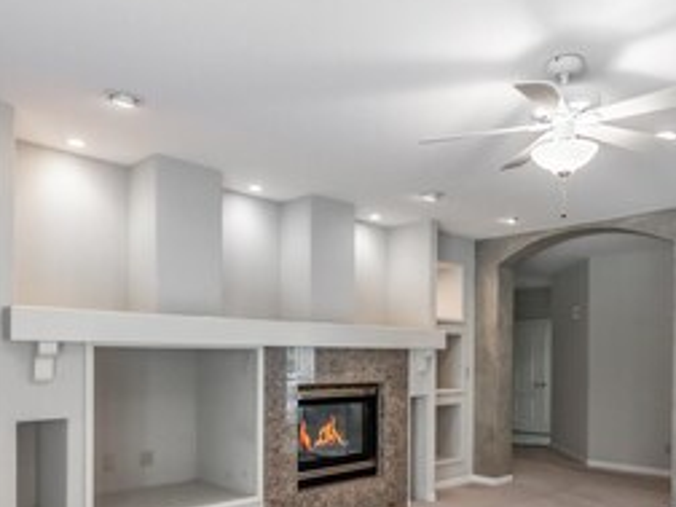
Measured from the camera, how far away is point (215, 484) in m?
4.76

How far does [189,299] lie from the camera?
4.65 metres

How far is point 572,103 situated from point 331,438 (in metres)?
3.22

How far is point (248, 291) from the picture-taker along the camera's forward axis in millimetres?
5596

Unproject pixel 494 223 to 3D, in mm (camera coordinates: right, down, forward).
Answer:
(1648, -240, 6477)

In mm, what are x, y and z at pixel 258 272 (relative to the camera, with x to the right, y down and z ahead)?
(-687, 231, 5684)

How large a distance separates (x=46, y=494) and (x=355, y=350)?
2534 mm

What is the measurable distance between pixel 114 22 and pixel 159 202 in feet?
6.12

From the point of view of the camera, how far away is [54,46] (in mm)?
3100

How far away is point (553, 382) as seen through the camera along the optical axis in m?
9.12

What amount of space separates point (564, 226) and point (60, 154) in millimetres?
4680

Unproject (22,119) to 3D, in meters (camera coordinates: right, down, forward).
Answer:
(-1.87, -0.74, 4.05)

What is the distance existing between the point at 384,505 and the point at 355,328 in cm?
162

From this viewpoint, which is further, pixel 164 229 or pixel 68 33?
pixel 164 229

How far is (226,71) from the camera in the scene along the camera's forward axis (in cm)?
326

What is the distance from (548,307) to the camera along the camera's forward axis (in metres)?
9.71

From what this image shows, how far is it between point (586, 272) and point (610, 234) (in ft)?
5.51

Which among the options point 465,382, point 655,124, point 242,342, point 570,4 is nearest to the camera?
point 570,4

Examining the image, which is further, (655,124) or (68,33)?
(655,124)

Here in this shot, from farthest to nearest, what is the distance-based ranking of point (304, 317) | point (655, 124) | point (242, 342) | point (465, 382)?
point (465, 382) → point (304, 317) → point (242, 342) → point (655, 124)

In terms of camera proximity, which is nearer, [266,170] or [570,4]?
[570,4]

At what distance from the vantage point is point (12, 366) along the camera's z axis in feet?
11.6

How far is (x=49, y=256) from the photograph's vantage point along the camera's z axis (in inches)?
177
